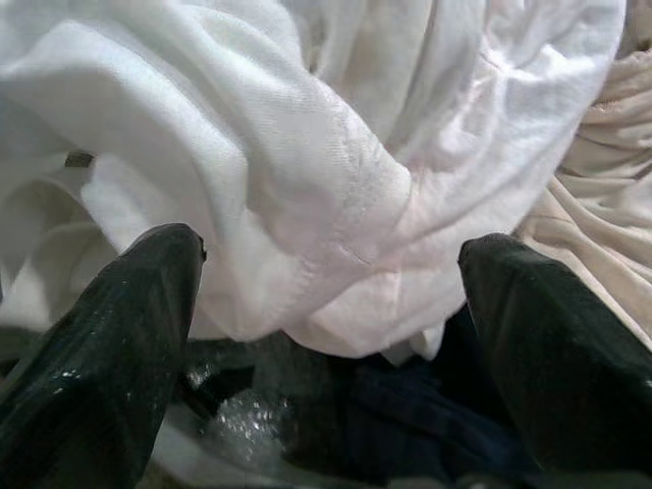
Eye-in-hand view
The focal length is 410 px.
The surface at (107,312) is at a depth of 6.4 cm.
Comparing how far the surface at (614,336) and the white garment @ (307,183) are from the camera, the nearer is the surface at (614,336).
The range from the camera to the surface at (482,211) is 17.8 cm.
The range from the camera to the surface at (225,150) is 10.8 cm.
The depth of the surface at (535,335) is 7.2 cm.
The distance from the camera to the surface at (336,251) exceeds that to the surface at (575,283) by 7.1 cm.
